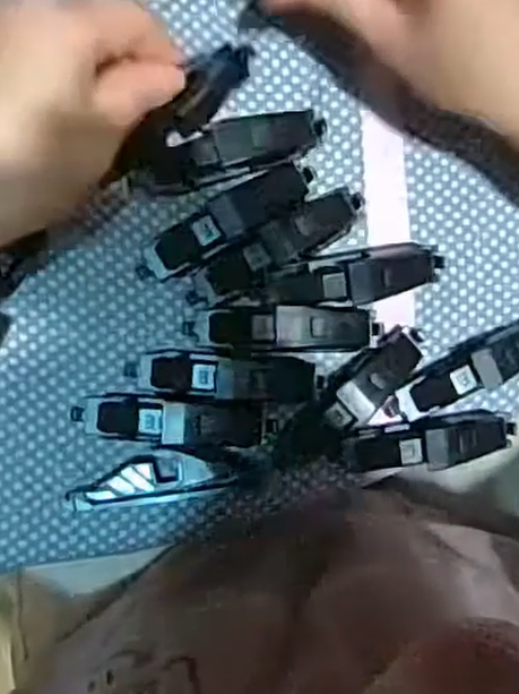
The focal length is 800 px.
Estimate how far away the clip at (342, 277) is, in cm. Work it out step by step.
Endpoints: (262, 289), (445, 263)
Real size ≈ 7.7 cm
Size in pixels = √((445 - 262)² + (289 - 263)²) = 185 px
Distance = focal length · real size / size in pixels = 800 · 7.7 / 185 = 33.3 cm
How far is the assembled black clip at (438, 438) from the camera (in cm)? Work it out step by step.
Endpoints: (340, 453), (516, 432)
Real size ≈ 7.7 cm
Size in pixels = √((516 - 340)² + (453 - 432)²) = 177 px
Distance = focal length · real size / size in pixels = 800 · 7.7 / 177 = 34.8 cm
